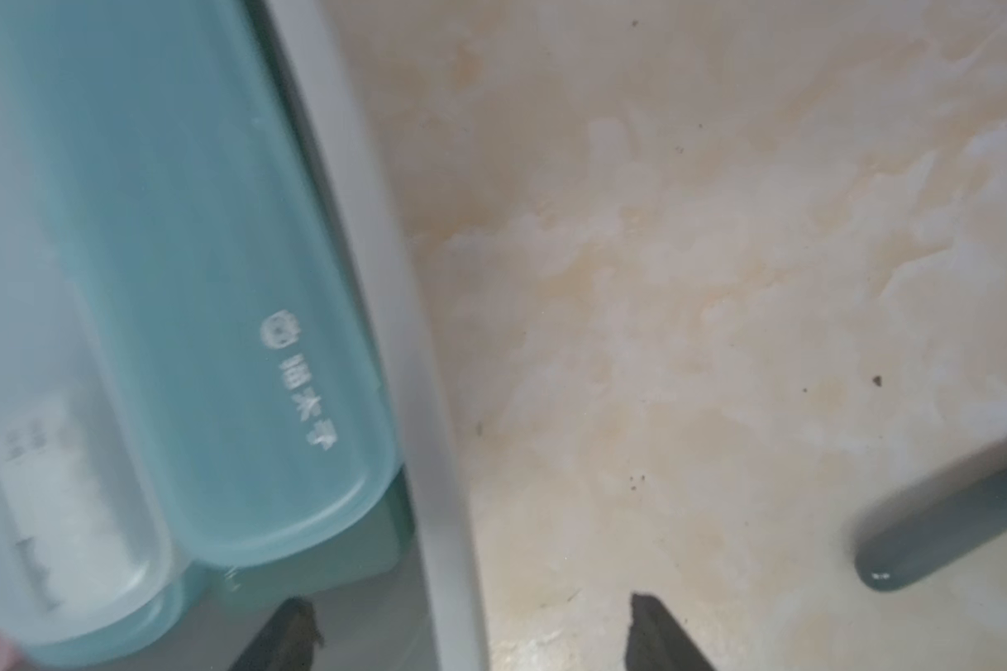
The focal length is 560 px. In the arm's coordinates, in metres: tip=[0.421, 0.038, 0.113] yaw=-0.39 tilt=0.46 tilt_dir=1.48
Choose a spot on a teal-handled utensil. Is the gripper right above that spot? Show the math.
Teal-handled utensil: at (995, 506)
Where the gripper would land: (519, 428)
Gap right in the picture ~ 0.150 m
Gap up in the picture ~ -0.015 m
Picture right, in the arm's axes = (cos(yaw), sin(yaw)) = (cos(-0.39), sin(-0.39)) = (0.925, -0.380)
Picture up, in the arm's axes = (-sin(yaw), cos(yaw)) = (0.380, 0.925)
Move = gap right * picture right + gap up * picture up = 0.150 * (0.925, -0.380) + (-0.015) * (0.380, 0.925) = (0.133, -0.071) m
New position = tip + move = (0.421, 0.038) + (0.133, -0.071) = (0.554, -0.033) m
Distance to move = sqrt(0.133**2 + (-0.071)**2) = 0.151 m
Lined up (within 0.02 m)? 0.151 >= 0.02, so no
